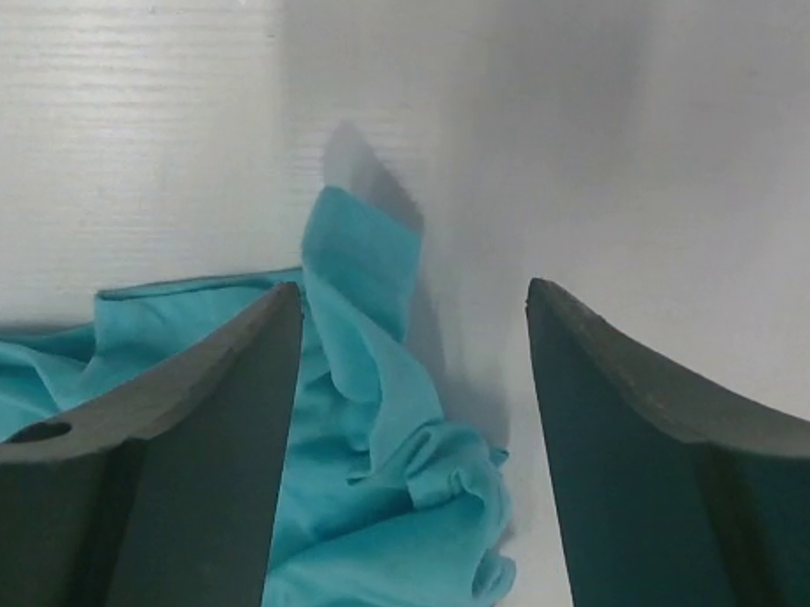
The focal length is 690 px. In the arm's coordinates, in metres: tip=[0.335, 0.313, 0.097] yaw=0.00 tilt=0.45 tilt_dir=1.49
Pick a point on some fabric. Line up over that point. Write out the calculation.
Fabric: at (393, 502)
Spot straight below the gripper: (405, 161)
Error right in the image ≈ -0.006 m
Error up in the image ≈ -0.122 m
Image right, in the arm's axes = (cos(yaw), sin(yaw)) = (cos(0.00), sin(0.00)) = (1.000, 0.000)
Image up, in the arm's axes = (-sin(yaw), cos(yaw)) = (0.000, 1.000)
Move = error right * image right + error up * image up = -0.006 * (1.000, 0.000) + (-0.122) * (0.000, 1.000) = (-0.006, -0.122) m
Goal = tip + move = (0.335, 0.313) + (-0.006, -0.122) = (0.329, 0.191) m
Length of the move = sqrt((-0.006)^2 + (-0.122)^2) = 0.122 m
Lined up before moving (within 0.02 m)? 0.122 >= 0.02, so no
